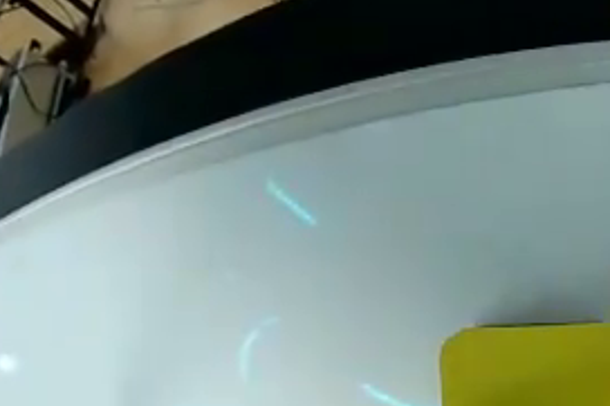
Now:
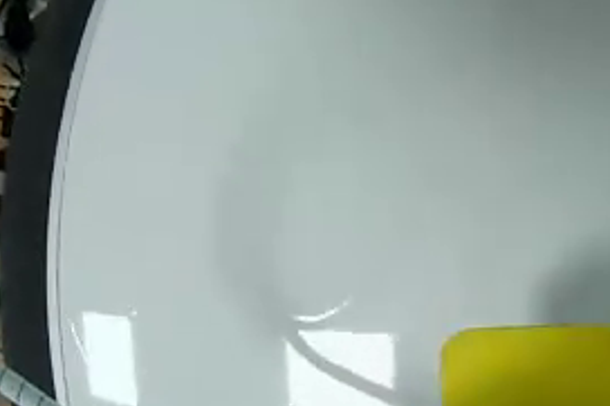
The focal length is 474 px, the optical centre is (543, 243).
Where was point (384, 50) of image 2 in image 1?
out of view
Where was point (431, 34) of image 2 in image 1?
out of view
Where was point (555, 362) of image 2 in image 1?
moved
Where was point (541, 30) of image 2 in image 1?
out of view
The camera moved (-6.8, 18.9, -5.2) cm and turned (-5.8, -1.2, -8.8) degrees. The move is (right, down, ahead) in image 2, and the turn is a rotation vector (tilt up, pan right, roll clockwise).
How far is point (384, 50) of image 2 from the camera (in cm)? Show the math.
Match in image 1: out of view, so can't triangulate
Depth ≈ 18.6 cm
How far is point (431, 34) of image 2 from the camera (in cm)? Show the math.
Match in image 1: out of view, so can't triangulate
Depth ≈ 18.6 cm
